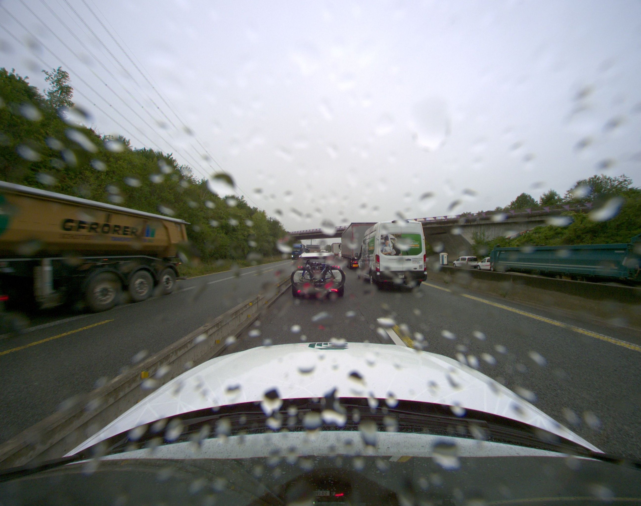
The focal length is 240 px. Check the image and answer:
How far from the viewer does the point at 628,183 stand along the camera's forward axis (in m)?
41.4

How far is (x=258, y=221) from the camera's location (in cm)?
5025

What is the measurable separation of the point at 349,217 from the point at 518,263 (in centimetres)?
1135

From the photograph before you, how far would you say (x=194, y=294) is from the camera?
919 cm

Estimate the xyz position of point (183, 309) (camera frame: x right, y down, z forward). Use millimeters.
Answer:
(-3914, 1577, 6655)

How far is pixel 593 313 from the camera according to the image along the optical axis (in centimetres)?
535

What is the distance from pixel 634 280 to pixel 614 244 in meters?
1.18

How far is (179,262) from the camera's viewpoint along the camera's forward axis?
10704 millimetres

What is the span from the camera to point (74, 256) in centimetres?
618

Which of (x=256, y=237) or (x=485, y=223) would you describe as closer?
(x=256, y=237)

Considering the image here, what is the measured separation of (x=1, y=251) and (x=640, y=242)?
54.8 feet

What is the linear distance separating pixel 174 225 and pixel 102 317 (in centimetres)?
462

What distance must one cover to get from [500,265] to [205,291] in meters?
14.8

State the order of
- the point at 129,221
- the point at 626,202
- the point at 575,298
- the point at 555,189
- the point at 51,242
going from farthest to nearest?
the point at 555,189, the point at 626,202, the point at 129,221, the point at 575,298, the point at 51,242

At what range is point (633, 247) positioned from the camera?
24.6 ft

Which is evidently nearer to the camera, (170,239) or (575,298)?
(575,298)

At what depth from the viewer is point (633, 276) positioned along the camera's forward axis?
7.54 m

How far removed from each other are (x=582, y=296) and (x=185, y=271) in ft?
42.7

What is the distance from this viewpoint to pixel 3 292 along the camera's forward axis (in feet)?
15.9

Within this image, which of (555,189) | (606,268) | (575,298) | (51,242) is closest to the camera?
(51,242)

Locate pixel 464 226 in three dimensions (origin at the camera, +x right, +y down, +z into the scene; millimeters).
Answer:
(28778, -5064, 49335)

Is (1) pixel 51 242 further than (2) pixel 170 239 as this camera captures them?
No

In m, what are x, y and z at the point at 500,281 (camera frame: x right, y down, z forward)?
(6.16, 1.05, 8.44)
